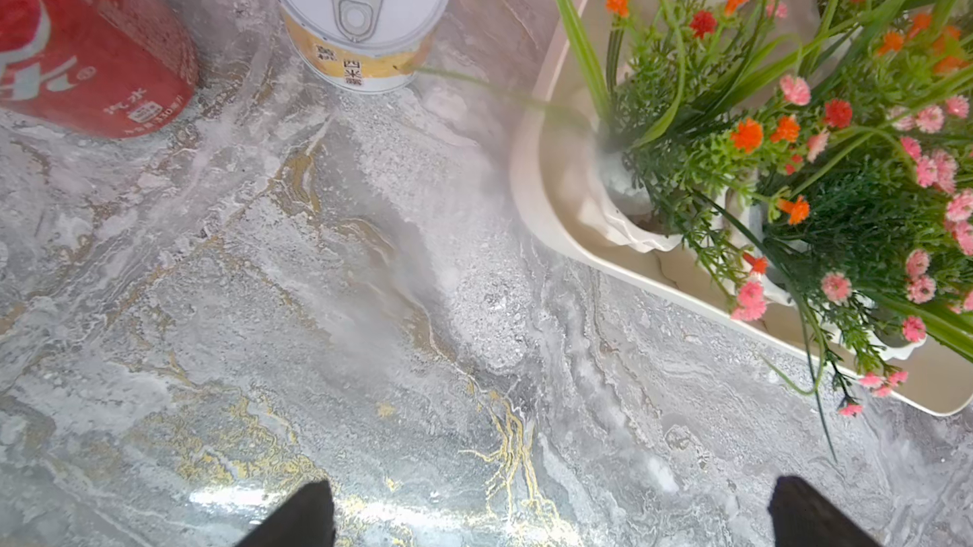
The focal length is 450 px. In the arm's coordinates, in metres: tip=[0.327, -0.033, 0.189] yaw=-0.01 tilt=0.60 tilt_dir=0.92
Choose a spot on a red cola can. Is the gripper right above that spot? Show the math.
Red cola can: at (52, 21)
Where the gripper would land: (438, 338)
Error right in the picture: about -0.116 m
Error up in the picture: about 0.107 m
Picture right, in the arm's axes = (cos(yaw), sin(yaw)) = (cos(-0.01), sin(-0.01)) = (1.000, -0.010)
Picture up, in the arm's axes = (-sin(yaw), cos(yaw)) = (0.010, 1.000)
Move = error right * picture right + error up * picture up = -0.116 * (1.000, -0.010) + 0.107 * (0.010, 1.000) = (-0.115, 0.108) m
Goal = tip + move = (0.327, -0.033) + (-0.115, 0.108) = (0.212, 0.075) m
Length of the move = sqrt((-0.115)^2 + 0.108^2) = 0.158 m
Lined up (within 0.02 m)? 0.158 >= 0.02, so no
